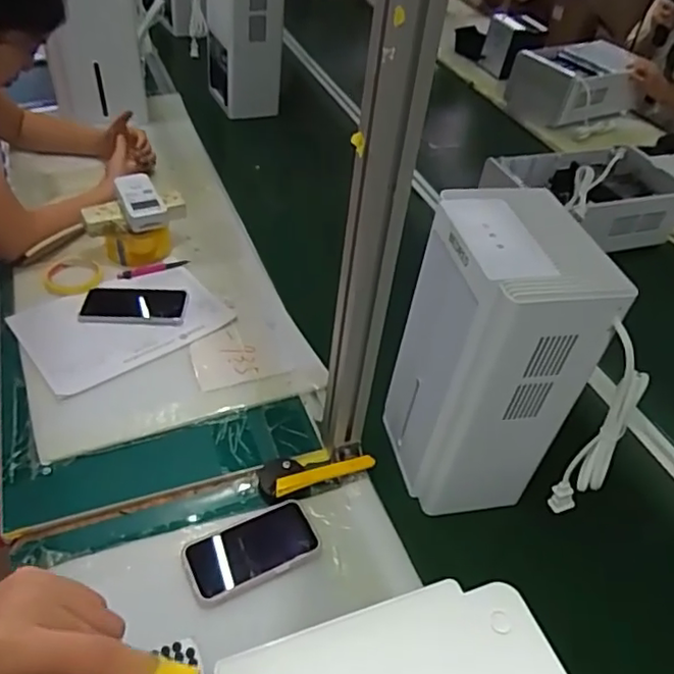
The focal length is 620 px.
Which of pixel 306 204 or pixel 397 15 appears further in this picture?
pixel 306 204

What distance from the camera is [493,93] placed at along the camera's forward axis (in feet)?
5.966

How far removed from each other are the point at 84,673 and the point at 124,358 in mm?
691

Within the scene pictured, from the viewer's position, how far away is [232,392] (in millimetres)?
883

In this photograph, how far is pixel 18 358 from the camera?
2.975ft

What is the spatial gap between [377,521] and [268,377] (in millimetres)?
269

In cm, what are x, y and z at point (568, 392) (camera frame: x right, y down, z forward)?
(24.2, 5.8, 65.2)

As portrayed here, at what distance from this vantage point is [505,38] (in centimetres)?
188.4

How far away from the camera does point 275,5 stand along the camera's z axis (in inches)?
55.41

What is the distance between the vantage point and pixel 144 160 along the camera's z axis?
4.230 ft

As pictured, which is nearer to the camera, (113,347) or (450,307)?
(450,307)

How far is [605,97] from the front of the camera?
168.8 centimetres

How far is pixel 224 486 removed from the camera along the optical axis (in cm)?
76.7

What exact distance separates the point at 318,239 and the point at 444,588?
104.1cm

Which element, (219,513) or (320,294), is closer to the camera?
(219,513)

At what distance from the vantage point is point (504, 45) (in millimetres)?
1890

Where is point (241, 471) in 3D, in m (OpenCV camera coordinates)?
(-0.123, 0.173, 0.785)

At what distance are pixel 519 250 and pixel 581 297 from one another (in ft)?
0.248

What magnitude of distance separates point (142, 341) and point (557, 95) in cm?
128.4

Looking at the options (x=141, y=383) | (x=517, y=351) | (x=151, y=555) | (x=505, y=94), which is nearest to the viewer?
(x=517, y=351)

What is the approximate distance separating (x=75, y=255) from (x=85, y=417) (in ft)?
1.233

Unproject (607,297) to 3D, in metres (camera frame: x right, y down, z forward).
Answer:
(0.243, -0.035, 0.564)

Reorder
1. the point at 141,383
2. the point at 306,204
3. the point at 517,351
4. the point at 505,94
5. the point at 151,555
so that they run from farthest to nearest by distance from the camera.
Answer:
the point at 505,94
the point at 306,204
the point at 141,383
the point at 151,555
the point at 517,351
